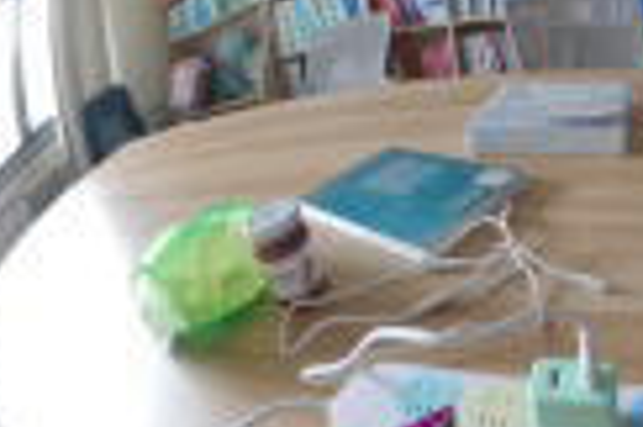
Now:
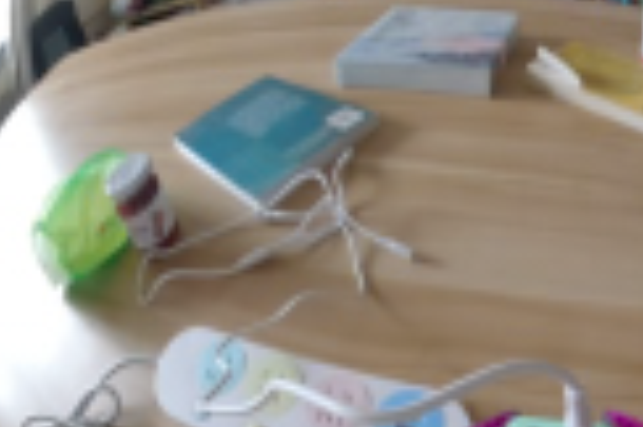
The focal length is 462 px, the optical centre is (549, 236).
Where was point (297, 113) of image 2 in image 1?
[440, 175]
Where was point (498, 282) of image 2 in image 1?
out of view
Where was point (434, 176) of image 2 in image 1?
[599, 222]
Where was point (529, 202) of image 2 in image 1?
out of view
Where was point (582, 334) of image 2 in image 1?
out of view
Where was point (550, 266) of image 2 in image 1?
out of view
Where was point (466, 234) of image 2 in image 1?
out of view
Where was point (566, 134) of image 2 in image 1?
out of view
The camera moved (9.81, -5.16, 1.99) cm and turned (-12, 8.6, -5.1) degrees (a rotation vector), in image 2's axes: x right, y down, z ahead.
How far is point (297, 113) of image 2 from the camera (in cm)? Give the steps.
In image 1: (440, 175)
Lens distortion: too large to triangulate
Estimated depth ≈ 47.4 cm
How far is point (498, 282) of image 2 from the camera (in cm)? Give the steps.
In image 1: out of view, so can't triangulate
Estimated depth ≈ 35.7 cm
